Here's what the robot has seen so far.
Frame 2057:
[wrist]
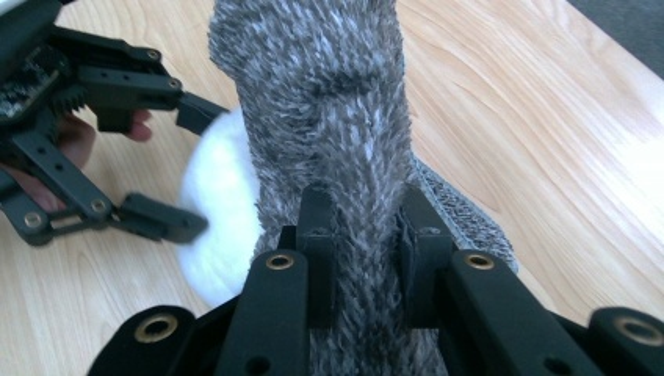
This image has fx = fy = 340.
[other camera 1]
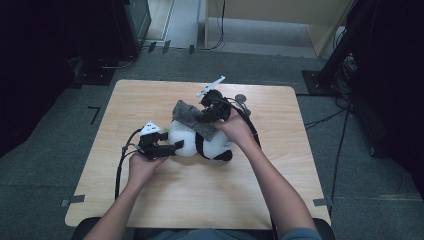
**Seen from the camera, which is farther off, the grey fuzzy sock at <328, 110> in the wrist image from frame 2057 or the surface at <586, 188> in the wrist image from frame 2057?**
the surface at <586, 188> in the wrist image from frame 2057

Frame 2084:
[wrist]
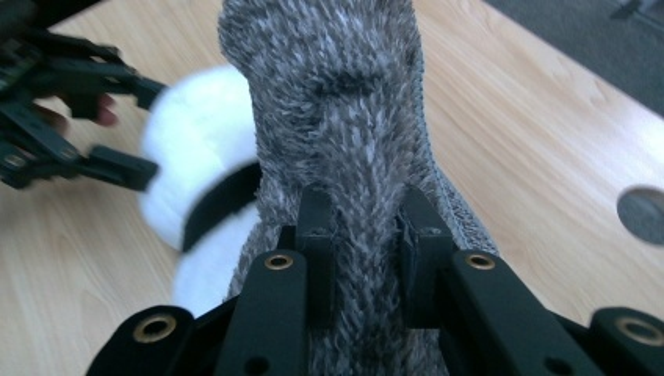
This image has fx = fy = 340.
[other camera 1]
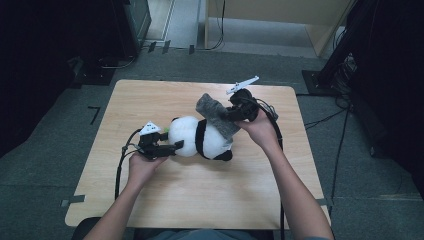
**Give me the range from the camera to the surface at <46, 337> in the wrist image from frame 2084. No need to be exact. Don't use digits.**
twenty-six centimetres

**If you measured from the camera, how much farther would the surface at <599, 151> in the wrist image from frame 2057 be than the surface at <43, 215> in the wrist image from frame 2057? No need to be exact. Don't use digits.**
thirteen centimetres

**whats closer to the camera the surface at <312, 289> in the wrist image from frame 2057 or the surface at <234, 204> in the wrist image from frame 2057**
the surface at <312, 289> in the wrist image from frame 2057

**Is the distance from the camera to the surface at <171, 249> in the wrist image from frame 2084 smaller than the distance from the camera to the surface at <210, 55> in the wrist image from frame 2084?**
yes

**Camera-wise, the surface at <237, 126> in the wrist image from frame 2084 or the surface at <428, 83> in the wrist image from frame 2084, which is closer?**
the surface at <237, 126> in the wrist image from frame 2084

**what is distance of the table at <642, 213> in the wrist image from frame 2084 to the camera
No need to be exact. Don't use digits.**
twenty-six centimetres

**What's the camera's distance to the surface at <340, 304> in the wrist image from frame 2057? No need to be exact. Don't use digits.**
eight centimetres

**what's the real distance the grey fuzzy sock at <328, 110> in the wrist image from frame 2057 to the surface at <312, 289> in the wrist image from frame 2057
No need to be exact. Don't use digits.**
four centimetres

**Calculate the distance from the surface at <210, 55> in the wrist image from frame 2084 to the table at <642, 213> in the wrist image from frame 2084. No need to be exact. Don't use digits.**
forty-two centimetres

